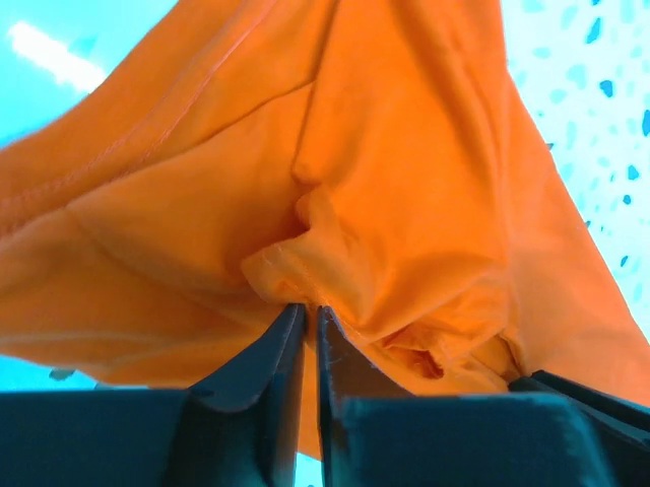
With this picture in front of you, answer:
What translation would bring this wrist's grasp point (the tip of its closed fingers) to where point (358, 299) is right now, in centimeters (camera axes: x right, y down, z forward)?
(1.9, -0.2, 2.0)

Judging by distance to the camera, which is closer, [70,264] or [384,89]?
[70,264]

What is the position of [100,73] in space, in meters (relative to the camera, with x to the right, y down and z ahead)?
(-0.081, -0.061, 0.137)

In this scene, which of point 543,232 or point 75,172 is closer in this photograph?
point 75,172

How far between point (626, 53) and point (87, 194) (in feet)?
1.10

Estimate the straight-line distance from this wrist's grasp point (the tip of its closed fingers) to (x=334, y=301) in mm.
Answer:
16

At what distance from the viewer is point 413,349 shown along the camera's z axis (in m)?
0.20

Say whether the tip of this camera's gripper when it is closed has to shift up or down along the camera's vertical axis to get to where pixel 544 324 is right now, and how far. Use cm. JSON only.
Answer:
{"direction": "down", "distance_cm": 3.0}

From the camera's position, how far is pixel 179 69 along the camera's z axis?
139 mm

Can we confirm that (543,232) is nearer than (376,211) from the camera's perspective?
No

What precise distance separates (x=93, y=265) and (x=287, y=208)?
75mm

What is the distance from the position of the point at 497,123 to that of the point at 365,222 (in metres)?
0.08

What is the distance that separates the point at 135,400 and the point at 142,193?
0.379ft

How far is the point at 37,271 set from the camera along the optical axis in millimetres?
128

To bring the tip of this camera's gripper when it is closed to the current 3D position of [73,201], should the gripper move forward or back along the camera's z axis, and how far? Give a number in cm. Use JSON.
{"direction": "back", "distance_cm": 2.0}

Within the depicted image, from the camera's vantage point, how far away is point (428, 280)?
19.4 cm

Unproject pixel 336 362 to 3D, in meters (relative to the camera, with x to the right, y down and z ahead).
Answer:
(0.001, 0.027, 0.091)

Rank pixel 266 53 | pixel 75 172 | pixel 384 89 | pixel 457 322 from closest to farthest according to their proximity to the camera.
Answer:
pixel 75 172
pixel 266 53
pixel 384 89
pixel 457 322

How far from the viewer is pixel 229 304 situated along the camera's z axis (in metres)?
0.16

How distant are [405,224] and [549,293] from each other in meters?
0.14

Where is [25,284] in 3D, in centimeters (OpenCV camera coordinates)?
(-9.9, 1.2, 12.7)

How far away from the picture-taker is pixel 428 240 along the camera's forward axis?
199mm

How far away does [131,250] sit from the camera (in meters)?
0.14

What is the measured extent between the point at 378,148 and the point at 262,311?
8.8 centimetres

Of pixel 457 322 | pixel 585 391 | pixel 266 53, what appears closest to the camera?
pixel 266 53

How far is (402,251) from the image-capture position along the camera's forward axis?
19.5 centimetres

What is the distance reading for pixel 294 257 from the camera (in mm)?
145
